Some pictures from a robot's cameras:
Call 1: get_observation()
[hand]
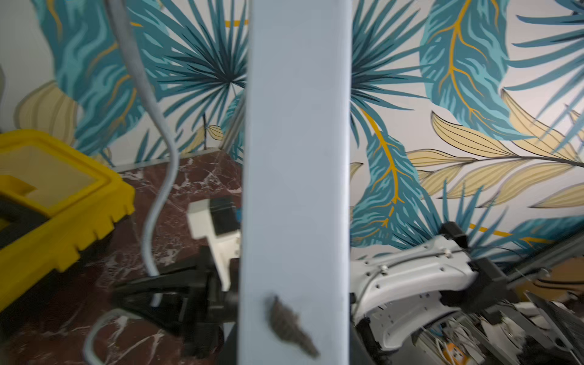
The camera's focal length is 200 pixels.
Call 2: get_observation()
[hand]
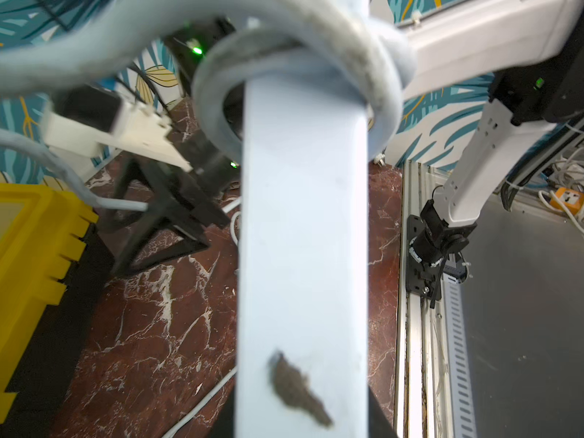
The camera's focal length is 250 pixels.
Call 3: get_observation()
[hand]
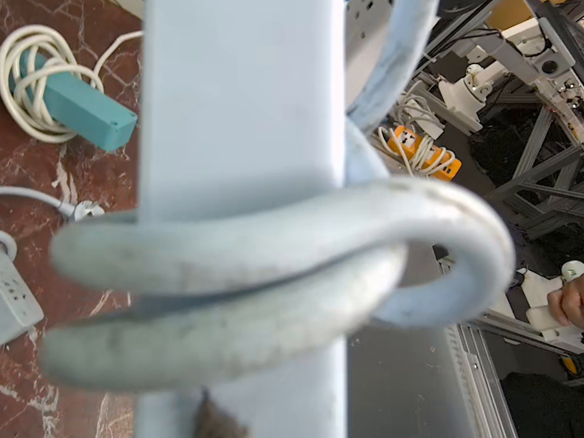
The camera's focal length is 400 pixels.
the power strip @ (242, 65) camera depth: 5 cm
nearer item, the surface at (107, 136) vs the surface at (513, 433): The surface at (107, 136)
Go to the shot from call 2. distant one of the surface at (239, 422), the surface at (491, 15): The surface at (491, 15)
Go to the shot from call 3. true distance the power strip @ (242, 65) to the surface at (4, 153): 45 cm
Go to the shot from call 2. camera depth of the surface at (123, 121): 18 cm
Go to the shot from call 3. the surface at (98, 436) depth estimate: 34 cm
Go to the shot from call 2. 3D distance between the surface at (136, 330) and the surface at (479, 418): 57 cm
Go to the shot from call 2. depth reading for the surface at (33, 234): 29 cm
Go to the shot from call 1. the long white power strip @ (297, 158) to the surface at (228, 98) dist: 81 cm
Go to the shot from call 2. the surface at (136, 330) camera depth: 40 cm
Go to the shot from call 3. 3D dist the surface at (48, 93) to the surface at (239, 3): 43 cm
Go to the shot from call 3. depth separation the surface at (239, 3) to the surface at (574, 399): 89 cm
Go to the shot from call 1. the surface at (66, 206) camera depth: 27 cm
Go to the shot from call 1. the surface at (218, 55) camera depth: 61 cm
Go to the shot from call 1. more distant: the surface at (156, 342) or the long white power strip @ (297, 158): The surface at (156, 342)
